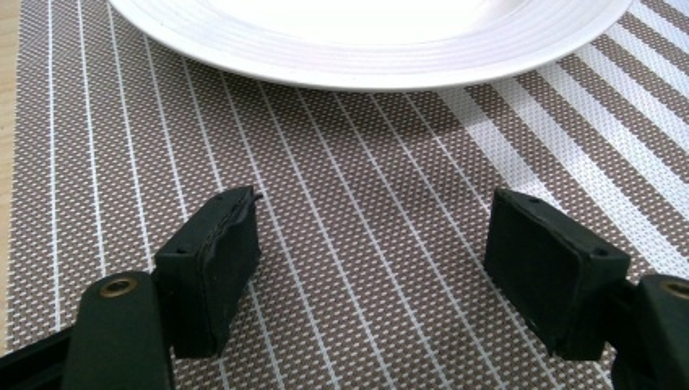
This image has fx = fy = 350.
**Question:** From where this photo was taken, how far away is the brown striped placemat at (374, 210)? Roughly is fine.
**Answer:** About 11 centimetres.

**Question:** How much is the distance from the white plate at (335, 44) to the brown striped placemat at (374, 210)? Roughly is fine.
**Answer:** About 6 centimetres.

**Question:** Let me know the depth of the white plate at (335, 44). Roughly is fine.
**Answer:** About 12 centimetres.

